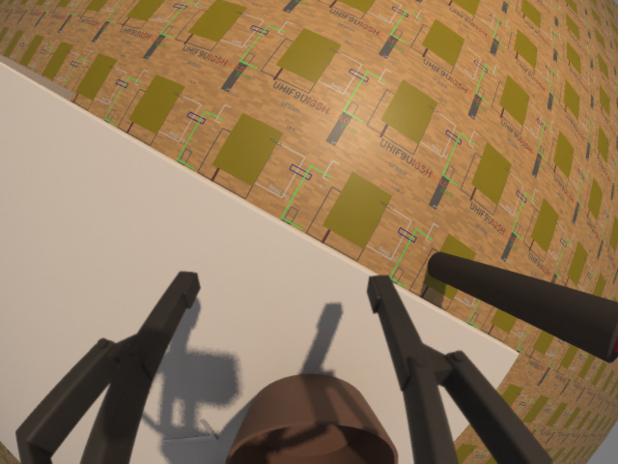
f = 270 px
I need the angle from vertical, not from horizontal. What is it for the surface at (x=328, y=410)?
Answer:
Approx. 6°.
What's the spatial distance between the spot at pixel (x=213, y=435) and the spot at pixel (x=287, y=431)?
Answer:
Approx. 6.3 centimeters.
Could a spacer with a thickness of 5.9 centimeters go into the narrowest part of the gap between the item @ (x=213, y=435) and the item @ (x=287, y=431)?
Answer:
No.
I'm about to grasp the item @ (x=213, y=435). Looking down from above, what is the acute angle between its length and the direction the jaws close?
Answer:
Approx. 22°.
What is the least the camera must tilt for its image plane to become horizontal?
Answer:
Approx. 5°.
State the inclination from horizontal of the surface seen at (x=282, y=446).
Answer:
Approx. 1°.
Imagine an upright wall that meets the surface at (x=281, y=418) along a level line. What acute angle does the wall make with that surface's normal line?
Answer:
Approx. 84°.
